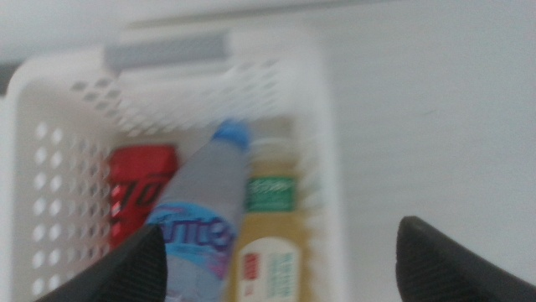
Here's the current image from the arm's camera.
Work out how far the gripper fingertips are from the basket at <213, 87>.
16.2 cm
